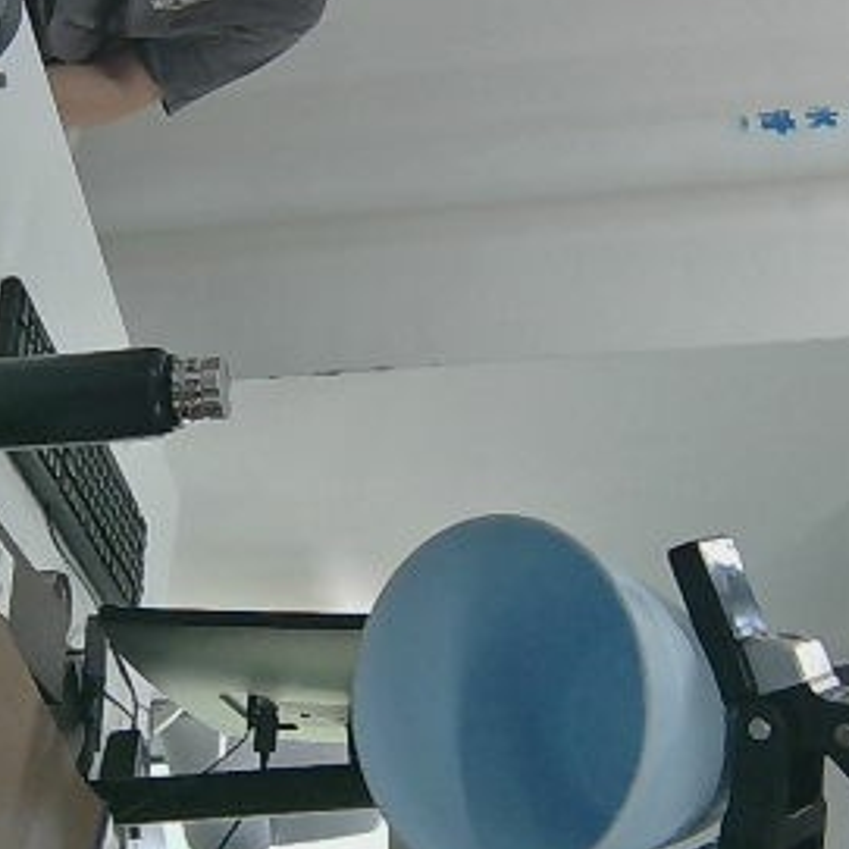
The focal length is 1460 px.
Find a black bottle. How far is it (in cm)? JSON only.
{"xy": [86, 396], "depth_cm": 109.0}
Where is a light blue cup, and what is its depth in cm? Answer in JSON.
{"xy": [540, 712], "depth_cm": 33.1}
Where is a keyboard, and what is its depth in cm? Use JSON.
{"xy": [79, 484], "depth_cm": 140.3}
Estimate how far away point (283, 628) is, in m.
1.03
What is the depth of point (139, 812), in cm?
125.8
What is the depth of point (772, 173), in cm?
251.9
